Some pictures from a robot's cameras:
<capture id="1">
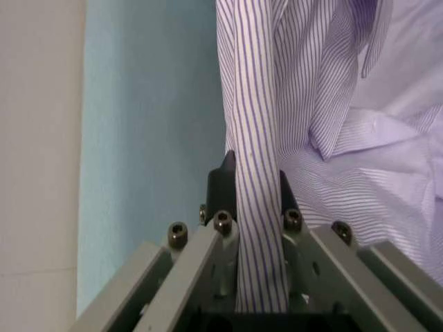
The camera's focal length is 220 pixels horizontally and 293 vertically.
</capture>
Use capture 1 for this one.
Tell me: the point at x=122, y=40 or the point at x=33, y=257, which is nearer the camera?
I'd say the point at x=33, y=257.
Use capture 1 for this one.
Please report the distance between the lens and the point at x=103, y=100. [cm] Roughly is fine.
Depth: 41 cm.
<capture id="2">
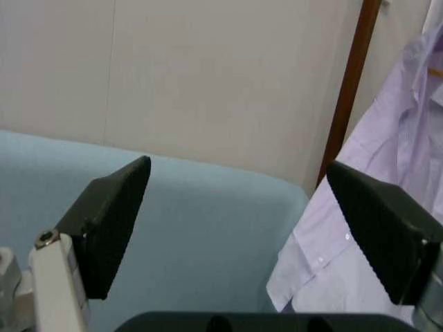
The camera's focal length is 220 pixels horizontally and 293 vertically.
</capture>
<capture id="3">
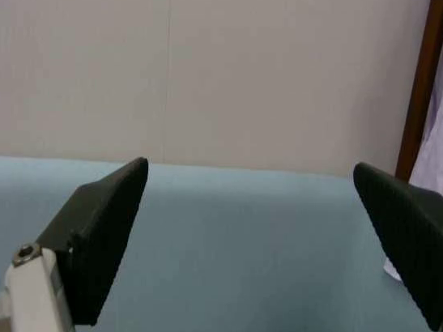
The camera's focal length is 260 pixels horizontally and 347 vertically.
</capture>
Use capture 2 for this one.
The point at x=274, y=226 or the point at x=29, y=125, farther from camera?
Looks like the point at x=274, y=226.
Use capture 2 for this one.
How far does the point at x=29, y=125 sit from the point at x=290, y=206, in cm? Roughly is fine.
Estimated: 76 cm.
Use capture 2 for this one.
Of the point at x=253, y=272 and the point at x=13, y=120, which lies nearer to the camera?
The point at x=13, y=120, it seems.
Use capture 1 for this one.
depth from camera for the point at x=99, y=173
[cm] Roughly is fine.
Looks like 38 cm.
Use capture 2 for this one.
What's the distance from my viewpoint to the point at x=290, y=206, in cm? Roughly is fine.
74 cm from the camera.
